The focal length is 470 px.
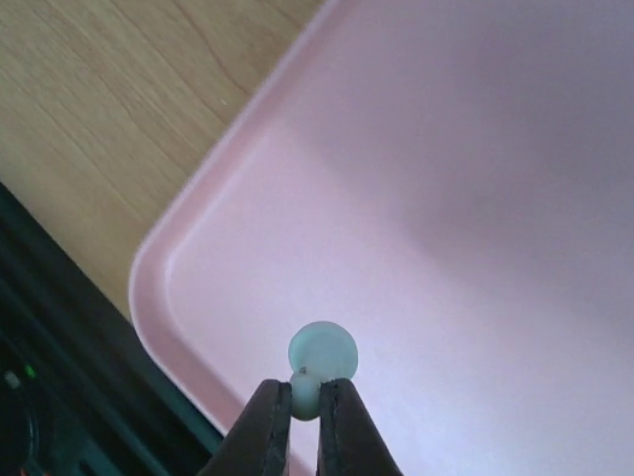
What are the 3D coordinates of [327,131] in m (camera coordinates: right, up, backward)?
(0.003, 0.036, -0.161)

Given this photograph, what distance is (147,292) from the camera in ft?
0.604

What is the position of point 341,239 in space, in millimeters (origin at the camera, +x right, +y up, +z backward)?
(8, 0, -165)

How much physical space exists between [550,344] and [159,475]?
171mm

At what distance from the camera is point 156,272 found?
184mm

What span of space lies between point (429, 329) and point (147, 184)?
0.120 metres

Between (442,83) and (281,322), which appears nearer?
(442,83)

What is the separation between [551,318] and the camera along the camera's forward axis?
0.150m

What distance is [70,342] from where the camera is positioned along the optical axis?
211 mm

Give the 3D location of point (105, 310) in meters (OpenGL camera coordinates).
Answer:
(-0.092, -0.032, -0.202)

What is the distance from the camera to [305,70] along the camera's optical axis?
159 millimetres

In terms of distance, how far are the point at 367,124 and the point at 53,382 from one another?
0.182 meters

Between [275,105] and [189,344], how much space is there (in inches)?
3.87

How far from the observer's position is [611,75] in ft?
0.451

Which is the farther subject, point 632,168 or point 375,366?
point 375,366

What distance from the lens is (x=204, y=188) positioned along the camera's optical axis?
171mm

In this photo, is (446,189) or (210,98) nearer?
(446,189)

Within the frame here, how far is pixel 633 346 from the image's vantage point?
0.476ft

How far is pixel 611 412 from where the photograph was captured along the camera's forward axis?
14.9 centimetres

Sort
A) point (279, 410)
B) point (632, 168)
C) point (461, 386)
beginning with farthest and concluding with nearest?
point (461, 386) > point (632, 168) > point (279, 410)

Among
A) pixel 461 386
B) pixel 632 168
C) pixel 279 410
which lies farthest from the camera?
pixel 461 386

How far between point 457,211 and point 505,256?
2.1 centimetres

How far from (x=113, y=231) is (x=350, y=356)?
0.430 ft
